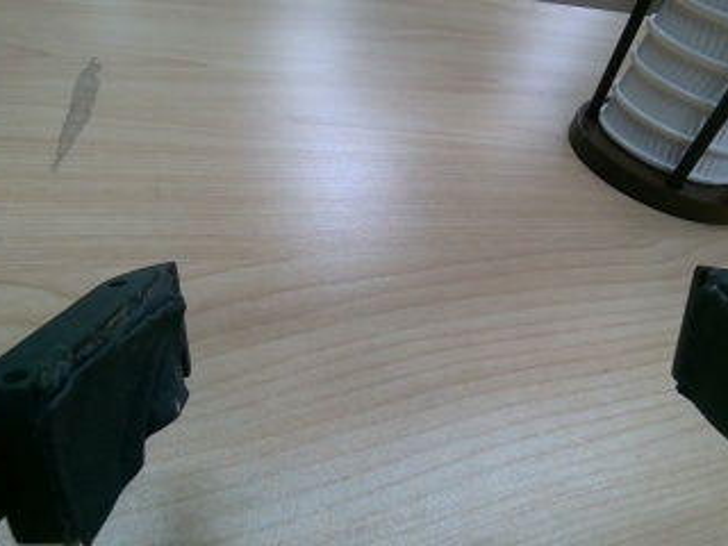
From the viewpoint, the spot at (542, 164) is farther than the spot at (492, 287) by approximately 6.9 centimeters.
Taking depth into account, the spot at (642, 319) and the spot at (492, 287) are 5.7 centimeters apart.
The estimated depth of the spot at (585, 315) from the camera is 17.2 centimeters.
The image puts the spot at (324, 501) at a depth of 11.4 centimeters.
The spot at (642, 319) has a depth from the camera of 17.6 centimeters.
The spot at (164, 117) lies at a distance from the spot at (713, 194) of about 25.6 centimeters.
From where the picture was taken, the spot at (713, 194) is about 23.1 centimeters away.
